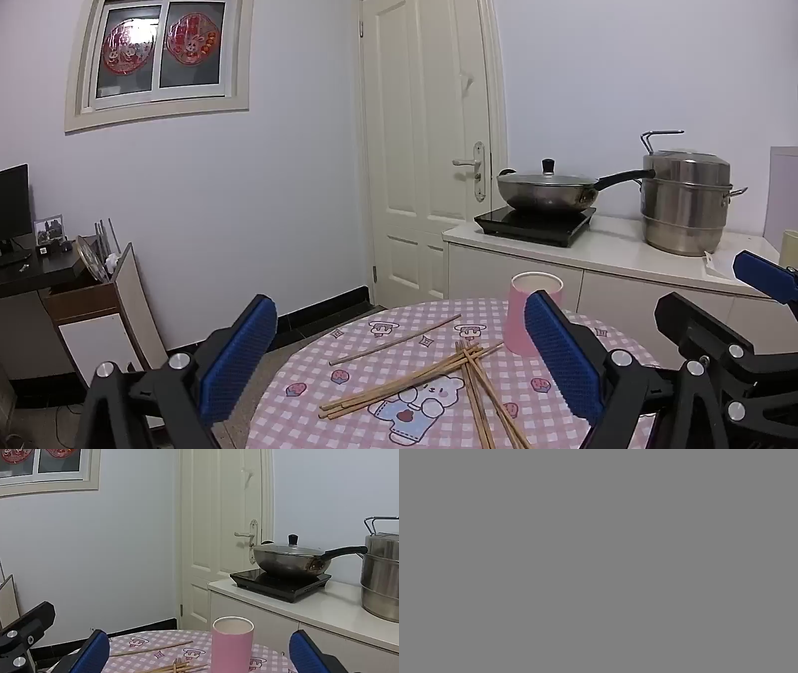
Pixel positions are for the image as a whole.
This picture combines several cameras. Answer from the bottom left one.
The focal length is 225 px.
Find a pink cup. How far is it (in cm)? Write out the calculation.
Position in the image: (233, 648)
Opposite edges: (210, 648), (252, 648)
Apparent size = 252 - 210 = 42 px
Real size: about 7.8 cm
Depth = focal length * real size / apparent size = 225 * 7.8 / 42 = 41.8 cm
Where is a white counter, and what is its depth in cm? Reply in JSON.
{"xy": [337, 607], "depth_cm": 58.3}
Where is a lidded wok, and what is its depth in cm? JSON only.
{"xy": [290, 558], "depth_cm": 69.6}
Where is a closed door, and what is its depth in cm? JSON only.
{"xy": [225, 495], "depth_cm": 142.0}
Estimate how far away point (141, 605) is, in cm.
187.3
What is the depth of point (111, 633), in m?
1.747
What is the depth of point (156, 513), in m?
1.823
